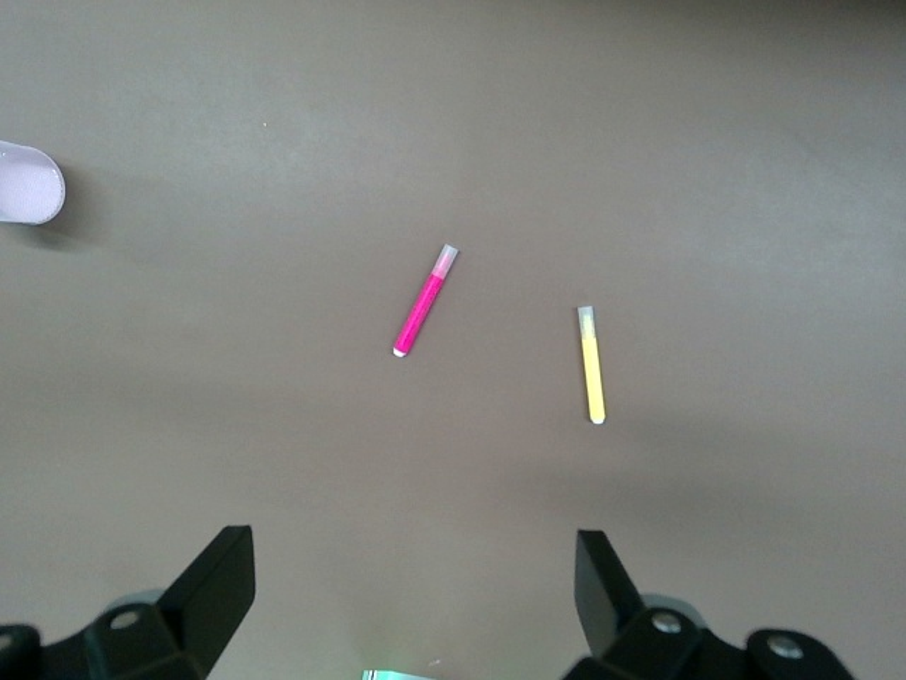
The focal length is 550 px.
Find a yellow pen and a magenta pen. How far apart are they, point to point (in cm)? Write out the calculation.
Yellow pen: pixel (586, 312), depth ≈ 59.6 cm
Magenta pen: pixel (432, 286), depth ≈ 59.5 cm
Gap in the image plane ≈ 17.0 cm
Depth gap = 59.6 - 59.5 = 0.1 cm
Total distance = √(gap in the image plane² + depth gap²) = √(17.0² + 0.1²) = 17.0 cm
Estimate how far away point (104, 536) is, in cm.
66.2
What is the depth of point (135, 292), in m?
0.611
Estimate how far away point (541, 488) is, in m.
0.636
